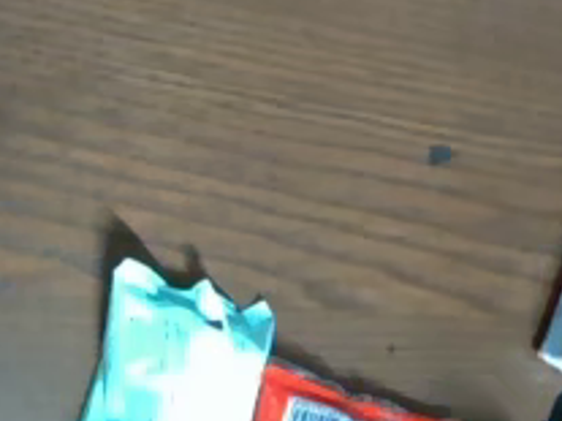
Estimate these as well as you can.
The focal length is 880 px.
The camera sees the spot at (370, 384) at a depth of 43.0 cm.
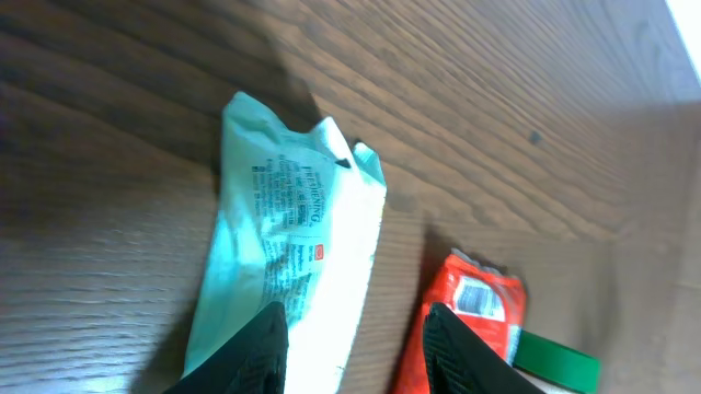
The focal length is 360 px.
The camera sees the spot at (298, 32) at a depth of 14.9 cm.
